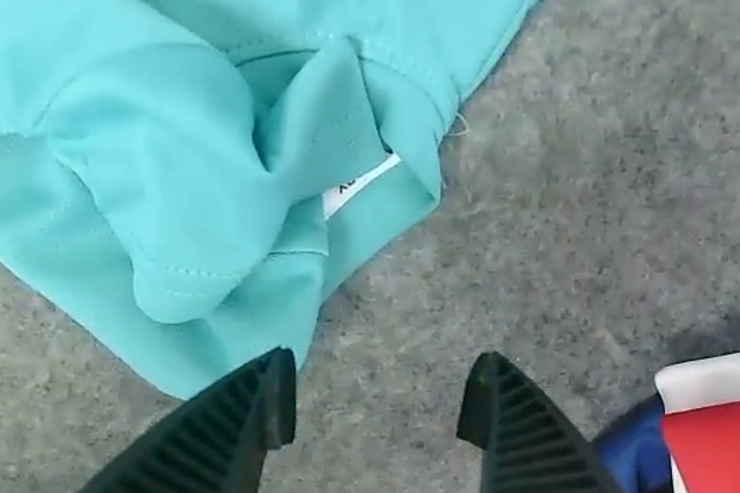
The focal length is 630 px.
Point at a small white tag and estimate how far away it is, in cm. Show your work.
Pixel: (339, 195)
Edge pixels: (324, 207), (391, 154)
Size in the image = sqrt((391 - 324)^2 + (207 - 154)^2) = 85 px
True size: about 2.6 cm
Distance = focal length * true size / size in the image = 630 * 2.6 / 85 = 19.3 cm
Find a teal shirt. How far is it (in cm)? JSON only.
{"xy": [154, 115], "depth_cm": 15.5}
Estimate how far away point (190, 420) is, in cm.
10.6
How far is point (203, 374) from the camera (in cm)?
19.9
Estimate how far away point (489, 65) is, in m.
0.18
